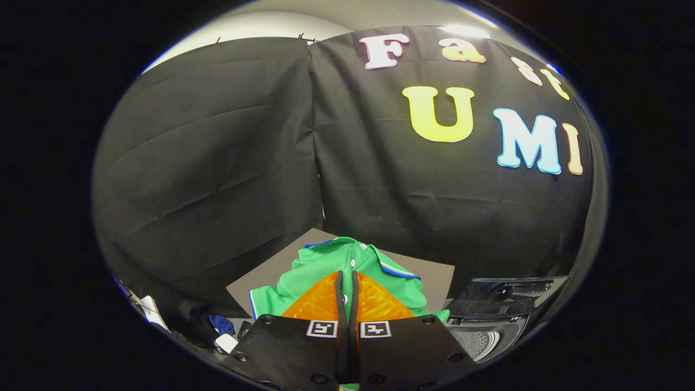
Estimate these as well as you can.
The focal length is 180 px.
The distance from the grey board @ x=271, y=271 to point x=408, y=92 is 912 millimetres.
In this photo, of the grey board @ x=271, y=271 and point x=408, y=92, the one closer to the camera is the grey board @ x=271, y=271.
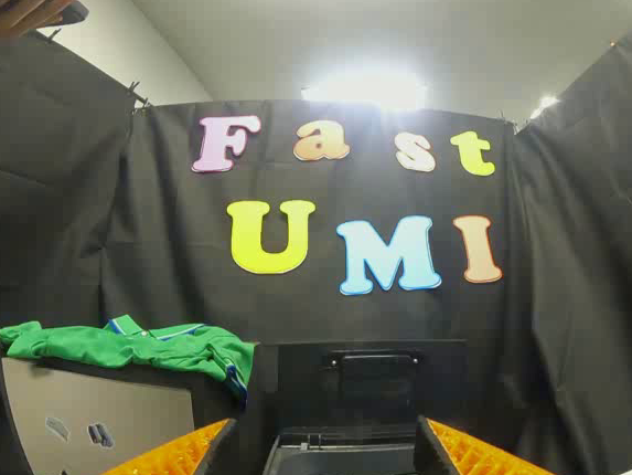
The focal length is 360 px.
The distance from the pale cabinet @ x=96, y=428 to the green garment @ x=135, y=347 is 134 millimetres.
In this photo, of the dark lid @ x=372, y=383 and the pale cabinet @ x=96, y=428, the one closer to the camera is the pale cabinet.
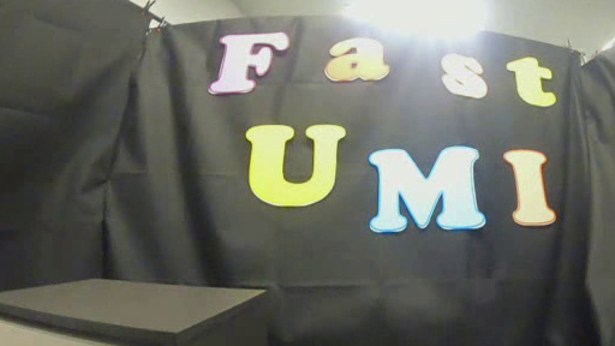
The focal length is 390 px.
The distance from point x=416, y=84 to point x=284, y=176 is 579 millimetres.
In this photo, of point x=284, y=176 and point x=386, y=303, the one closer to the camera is point x=386, y=303.
